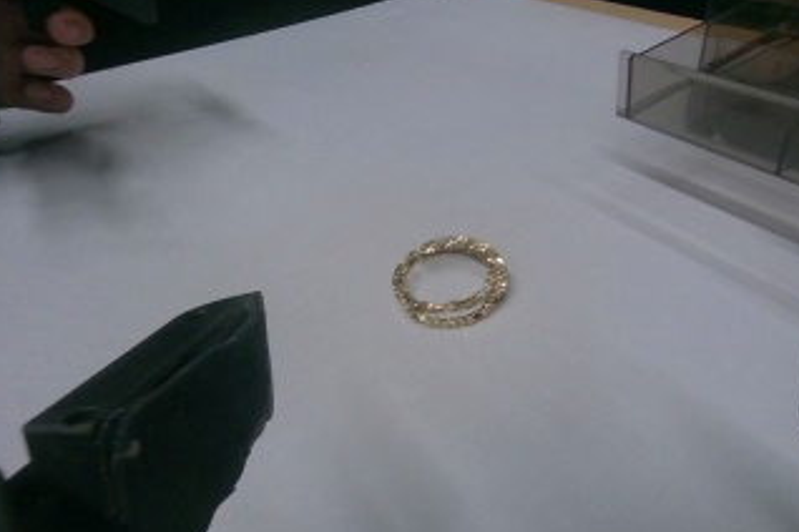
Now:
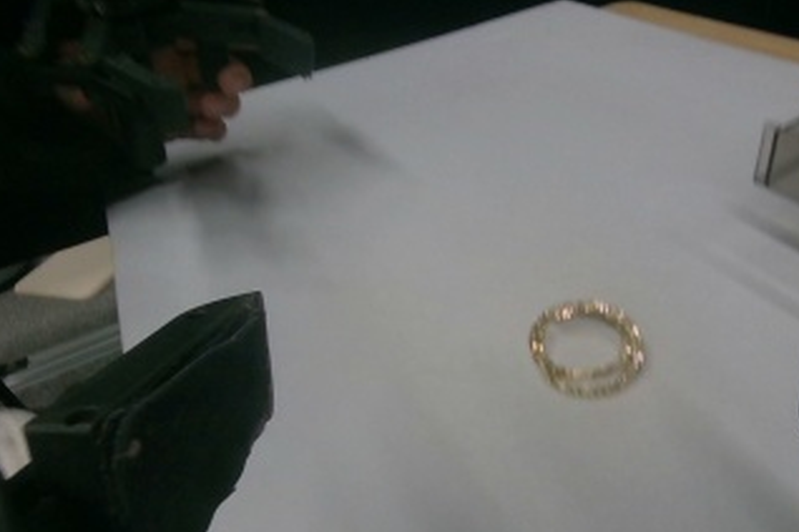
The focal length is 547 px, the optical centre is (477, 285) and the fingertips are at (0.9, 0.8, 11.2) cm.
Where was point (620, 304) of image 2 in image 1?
[485, 239]
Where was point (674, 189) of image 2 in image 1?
[547, 136]
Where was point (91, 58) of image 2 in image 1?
out of view
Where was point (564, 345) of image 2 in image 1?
[427, 280]
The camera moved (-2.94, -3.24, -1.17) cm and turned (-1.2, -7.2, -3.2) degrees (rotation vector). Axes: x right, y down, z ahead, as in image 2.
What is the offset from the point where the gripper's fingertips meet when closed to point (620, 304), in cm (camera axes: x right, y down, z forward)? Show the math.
In image 1: (485, 239)
Lens distortion: small
Without the rotation = (485, 239) rotated by (1.2, 7.2, 3.2) degrees = (557, 229)
Disparity in y = 229 - 304 = -75 px
Pixels from centre = 229 - 285 = -56 px
Depth = (focal length * move down - pixels from centre * move ahead) / disparity = (547 * (-3.24) - (-56) * (-1.17)) / (-75) = (-1772.28 - 65.52) / (-75) = -1837.8 / (-75) = 24.5 cm
Right of the camera = (x - centre x) * depth / focal length = (620 - 477) * 24.5 / 547 = 6.4 cm
Down from the camera = (y - centre y) * depth / focal length = (304 - 285) * 24.5 / 547 = 0.9 cm
Offset = (right, down, depth) - fingertips = (6.4, 0.9, 24.5) - (0.9, 0.8, 11.2) = (5.5, 0.1, 13.3) cm
Between the fingers? no
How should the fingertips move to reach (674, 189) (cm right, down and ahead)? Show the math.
In image 1: (547, 136)
Lens distortion: small
Without the rotation = (547, 136) rotated by (1.2, 7.2, 3.2) degrees = (628, 126)
Disparity in y = 126 - 189 = -63 px
Pixels from centre = 126 - 285 = -159 px
Depth = (focal length * move down - pixels from centre * move ahead) / disparity = (547 * (-3.24) - (-159) * (-1.17)) / (-63) = (-1772.28 - 186.03) / (-63) = -1958.31 / (-63) = 31.1 cm
Right of the camera = (x - centre x) * depth / focal length = (674 - 477) * 31.1 / 547 = 11.2 cm
Down from the camera = (y - centre y) * depth / focal length = (189 - 285) * 31.1 / 547 = -5.5 cm
Offset = (right, down, depth) - fingertips = (11.2, -5.5, 31.1) - (0.9, 0.8, 11.2) = (10.3, -6.3, 19.9) cm
Between the fingers? no
